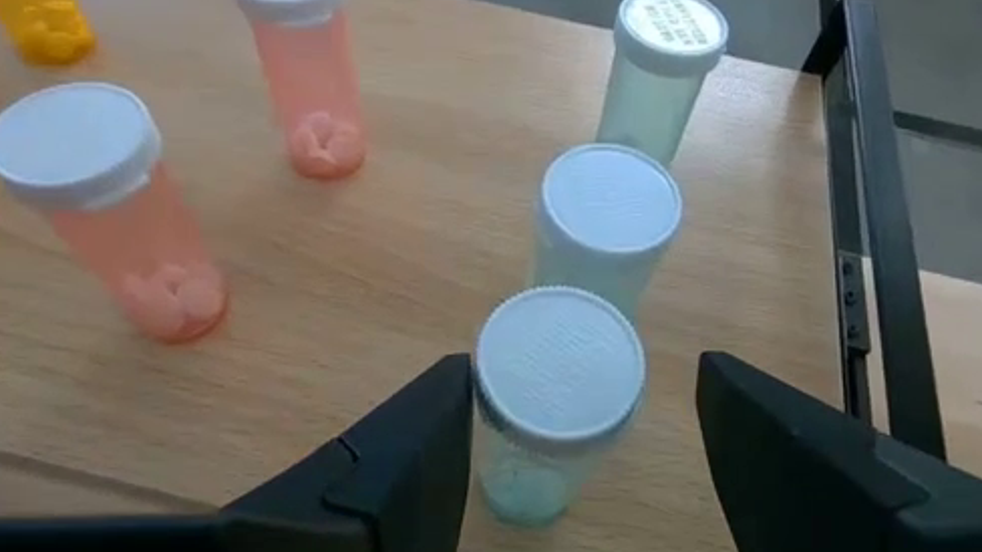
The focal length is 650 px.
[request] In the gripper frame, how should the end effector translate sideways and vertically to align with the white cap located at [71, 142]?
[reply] 3.6 inches left, then 1.4 inches up.
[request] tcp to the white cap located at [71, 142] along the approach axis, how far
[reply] ~0.7 inches.
